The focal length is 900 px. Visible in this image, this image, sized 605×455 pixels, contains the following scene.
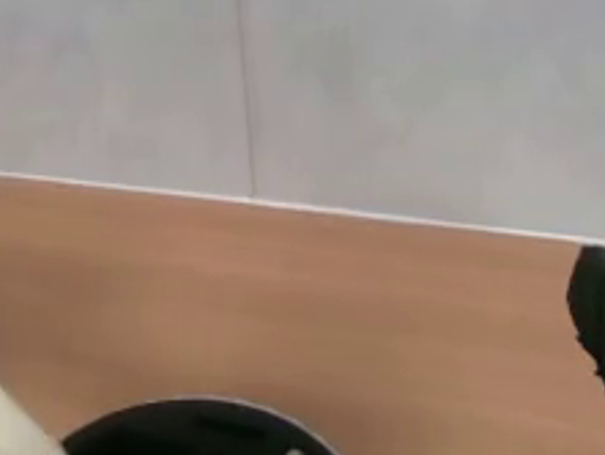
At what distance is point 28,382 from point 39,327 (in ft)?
0.209

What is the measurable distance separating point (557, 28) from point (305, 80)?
18.7 cm

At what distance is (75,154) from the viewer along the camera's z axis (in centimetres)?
83.0

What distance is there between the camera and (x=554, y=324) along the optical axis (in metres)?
0.695

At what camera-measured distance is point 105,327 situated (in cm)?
73.2

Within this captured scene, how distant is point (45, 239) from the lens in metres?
0.807

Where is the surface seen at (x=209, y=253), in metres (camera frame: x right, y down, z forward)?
(-0.085, 0.023, 0.779)

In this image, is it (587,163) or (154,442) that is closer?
(154,442)

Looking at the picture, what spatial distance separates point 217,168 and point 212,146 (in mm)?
23

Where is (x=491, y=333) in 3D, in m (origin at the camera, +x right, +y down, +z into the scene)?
(0.139, 0.081, 0.698)

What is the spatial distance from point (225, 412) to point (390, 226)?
44.2 centimetres

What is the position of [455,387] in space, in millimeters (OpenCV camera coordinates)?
(107, 117, 657)

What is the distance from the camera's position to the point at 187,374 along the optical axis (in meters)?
0.682

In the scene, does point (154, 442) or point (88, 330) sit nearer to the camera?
point (154, 442)

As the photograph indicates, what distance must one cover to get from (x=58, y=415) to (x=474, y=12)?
0.415m

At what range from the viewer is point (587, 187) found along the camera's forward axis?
701 mm

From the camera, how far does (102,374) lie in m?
0.686

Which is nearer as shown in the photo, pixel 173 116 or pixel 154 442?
pixel 154 442

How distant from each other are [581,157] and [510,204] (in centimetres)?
6.6

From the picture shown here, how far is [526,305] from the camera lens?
71.3 centimetres

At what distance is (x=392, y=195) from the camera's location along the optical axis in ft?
2.501
